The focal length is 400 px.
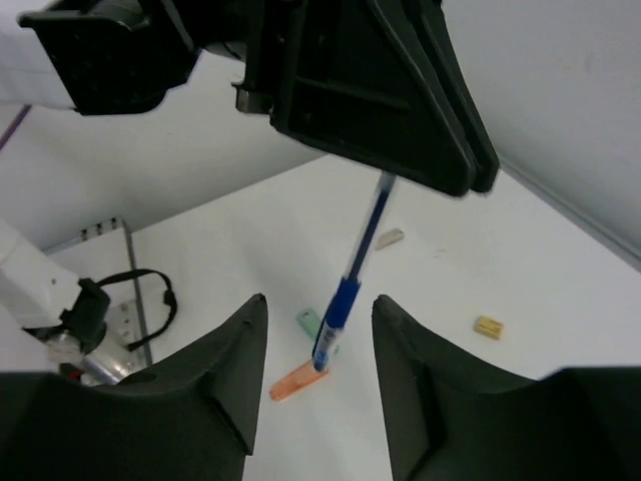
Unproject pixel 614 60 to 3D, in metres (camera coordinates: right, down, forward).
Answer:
(0.415, -0.267, 0.565)

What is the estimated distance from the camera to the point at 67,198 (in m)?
0.77

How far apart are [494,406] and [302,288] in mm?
595

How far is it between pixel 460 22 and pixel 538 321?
0.62 meters

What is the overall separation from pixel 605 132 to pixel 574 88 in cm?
8.8

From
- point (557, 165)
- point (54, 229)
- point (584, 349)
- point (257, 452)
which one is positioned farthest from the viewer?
point (54, 229)

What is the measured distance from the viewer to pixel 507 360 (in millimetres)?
516

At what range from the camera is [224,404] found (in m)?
0.08

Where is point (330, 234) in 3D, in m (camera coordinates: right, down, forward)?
(0.004, -0.018, 0.704)

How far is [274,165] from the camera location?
0.94 meters

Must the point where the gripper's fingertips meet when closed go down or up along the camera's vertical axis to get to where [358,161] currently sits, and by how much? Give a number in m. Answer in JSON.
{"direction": "up", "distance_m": 0.054}

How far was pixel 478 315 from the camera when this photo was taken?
0.56 m

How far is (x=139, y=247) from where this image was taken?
74.9 centimetres

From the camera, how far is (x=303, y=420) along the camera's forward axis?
499mm

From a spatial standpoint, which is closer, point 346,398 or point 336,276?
point 346,398

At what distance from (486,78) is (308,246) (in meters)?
0.51

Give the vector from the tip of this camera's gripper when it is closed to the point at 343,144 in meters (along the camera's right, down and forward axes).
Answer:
(0.009, -0.062, 0.010)

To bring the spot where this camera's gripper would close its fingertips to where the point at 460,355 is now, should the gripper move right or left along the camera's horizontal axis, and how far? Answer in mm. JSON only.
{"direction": "right", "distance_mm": 33}

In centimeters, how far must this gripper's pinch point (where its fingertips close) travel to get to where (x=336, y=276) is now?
49.6

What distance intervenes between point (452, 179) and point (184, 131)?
760mm

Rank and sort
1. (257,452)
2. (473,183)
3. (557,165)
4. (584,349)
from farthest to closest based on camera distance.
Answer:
(557,165)
(584,349)
(257,452)
(473,183)

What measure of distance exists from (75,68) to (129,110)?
0.111 ft

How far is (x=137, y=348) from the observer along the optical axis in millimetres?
590

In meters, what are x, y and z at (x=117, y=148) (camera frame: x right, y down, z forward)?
(-0.402, -0.185, 0.748)

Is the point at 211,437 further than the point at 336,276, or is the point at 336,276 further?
the point at 336,276

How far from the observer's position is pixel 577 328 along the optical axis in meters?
0.53
